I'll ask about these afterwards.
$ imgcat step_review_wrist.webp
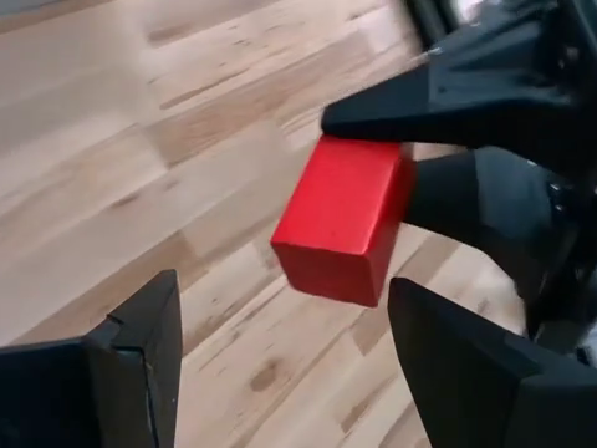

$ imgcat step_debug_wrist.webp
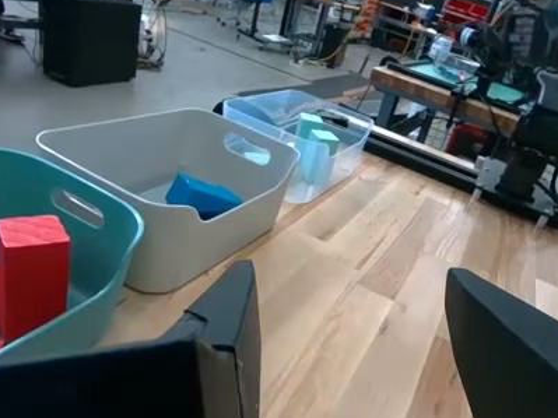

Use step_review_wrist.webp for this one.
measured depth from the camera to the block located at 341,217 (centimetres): 11.7
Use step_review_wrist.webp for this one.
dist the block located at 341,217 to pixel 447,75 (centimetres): 5.8
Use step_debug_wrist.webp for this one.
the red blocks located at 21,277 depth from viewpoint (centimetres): 25.5
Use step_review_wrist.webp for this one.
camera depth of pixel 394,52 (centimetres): 48.5
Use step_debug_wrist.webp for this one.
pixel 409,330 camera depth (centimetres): 36.5
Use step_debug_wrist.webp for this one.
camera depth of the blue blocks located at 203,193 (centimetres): 40.4
